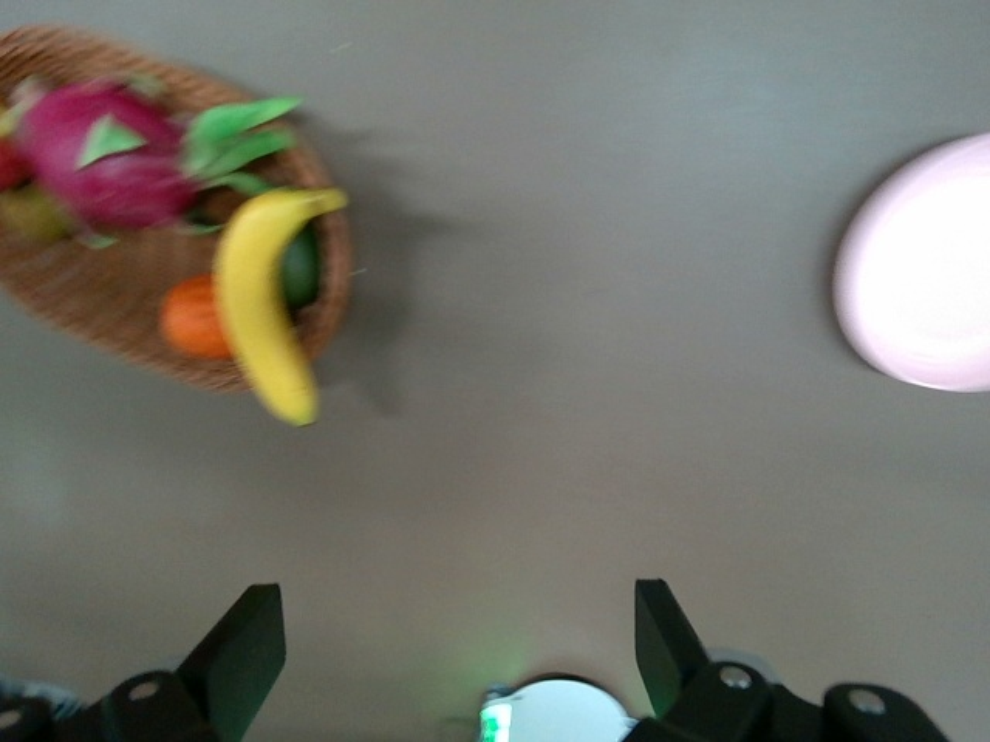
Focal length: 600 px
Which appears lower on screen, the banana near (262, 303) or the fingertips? The fingertips.
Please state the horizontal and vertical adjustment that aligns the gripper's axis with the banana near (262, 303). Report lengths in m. 0.159m left, then 0.079m up.
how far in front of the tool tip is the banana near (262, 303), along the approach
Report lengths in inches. 11.2in.
